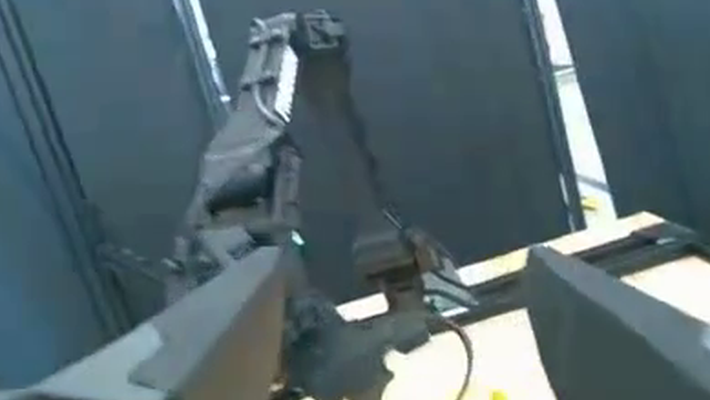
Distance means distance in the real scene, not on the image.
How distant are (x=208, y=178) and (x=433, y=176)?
1144 mm

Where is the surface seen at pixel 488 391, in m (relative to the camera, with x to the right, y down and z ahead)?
(0.134, 0.193, 0.611)

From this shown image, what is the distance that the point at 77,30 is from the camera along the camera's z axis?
1.42m

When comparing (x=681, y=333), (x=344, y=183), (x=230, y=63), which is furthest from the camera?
(x=230, y=63)

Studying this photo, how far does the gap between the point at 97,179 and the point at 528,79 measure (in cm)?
112.5

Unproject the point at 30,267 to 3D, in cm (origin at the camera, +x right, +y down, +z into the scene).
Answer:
(-81.3, 16.8, 147.2)

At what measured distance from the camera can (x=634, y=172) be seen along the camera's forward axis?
158.9 cm

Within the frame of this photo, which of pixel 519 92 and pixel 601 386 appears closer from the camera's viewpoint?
pixel 601 386

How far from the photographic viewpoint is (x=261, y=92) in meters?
0.52

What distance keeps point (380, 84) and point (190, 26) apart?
19.50 inches

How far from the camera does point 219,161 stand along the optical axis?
1.505 feet

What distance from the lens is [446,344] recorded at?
2.387 ft

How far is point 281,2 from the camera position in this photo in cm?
145.9

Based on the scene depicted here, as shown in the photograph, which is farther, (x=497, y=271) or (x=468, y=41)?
(x=468, y=41)

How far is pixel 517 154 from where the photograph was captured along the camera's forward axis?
155.5 cm

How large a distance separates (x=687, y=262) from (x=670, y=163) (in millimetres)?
953

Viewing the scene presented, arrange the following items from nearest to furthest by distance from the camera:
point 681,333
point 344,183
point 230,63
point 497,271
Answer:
point 681,333, point 344,183, point 497,271, point 230,63

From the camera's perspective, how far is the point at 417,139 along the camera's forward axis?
153.6cm

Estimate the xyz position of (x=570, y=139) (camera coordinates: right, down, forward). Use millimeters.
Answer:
(564, -160, 1552)

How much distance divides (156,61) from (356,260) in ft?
3.15

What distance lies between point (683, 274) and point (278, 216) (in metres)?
0.55

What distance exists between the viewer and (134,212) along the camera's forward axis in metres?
1.48
